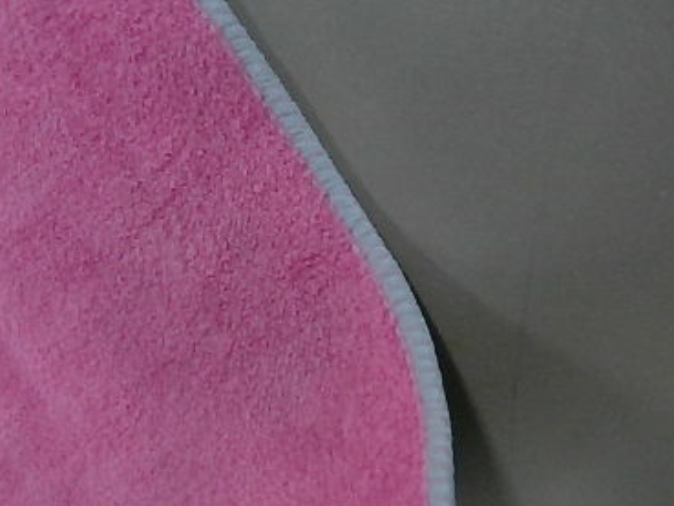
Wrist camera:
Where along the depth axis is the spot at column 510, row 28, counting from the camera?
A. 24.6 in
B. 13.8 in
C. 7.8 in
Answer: C.
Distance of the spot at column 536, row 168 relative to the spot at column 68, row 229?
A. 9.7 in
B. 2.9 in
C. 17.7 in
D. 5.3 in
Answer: D.
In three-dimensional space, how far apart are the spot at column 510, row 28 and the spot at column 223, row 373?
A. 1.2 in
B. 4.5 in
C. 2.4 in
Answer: B.
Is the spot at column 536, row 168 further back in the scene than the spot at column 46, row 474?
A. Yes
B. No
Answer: B.
